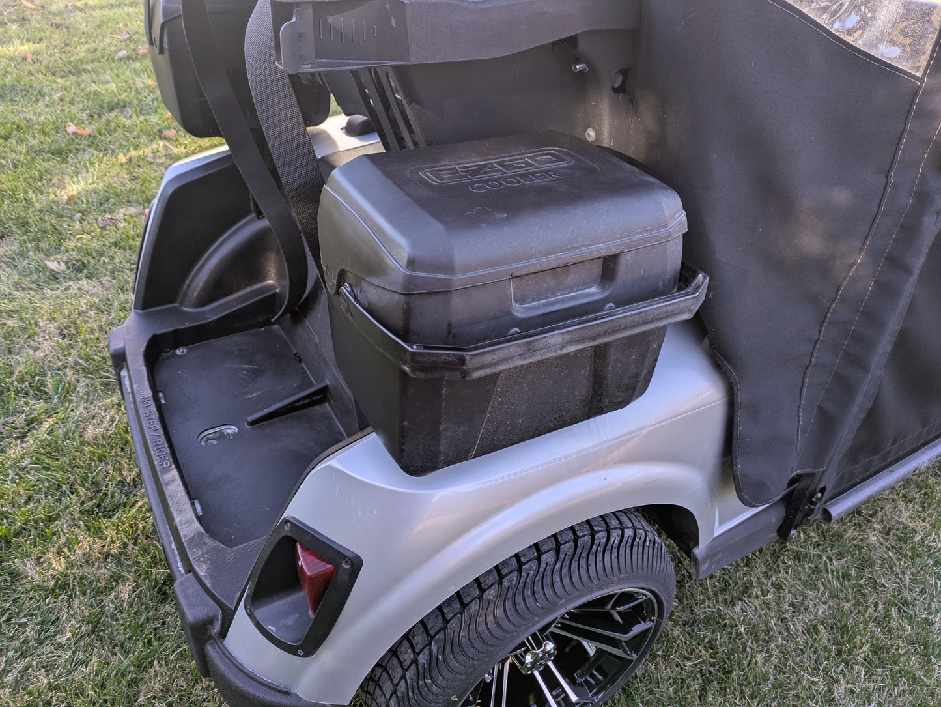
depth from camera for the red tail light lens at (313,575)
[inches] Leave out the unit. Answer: 43.9
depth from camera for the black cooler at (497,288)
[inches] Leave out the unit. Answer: 39.8
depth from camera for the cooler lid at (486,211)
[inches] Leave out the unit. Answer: 40.5
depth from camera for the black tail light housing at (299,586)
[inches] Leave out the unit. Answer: 47.2
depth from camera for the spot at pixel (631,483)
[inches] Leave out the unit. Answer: 48.8
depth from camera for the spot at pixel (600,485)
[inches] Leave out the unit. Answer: 47.6
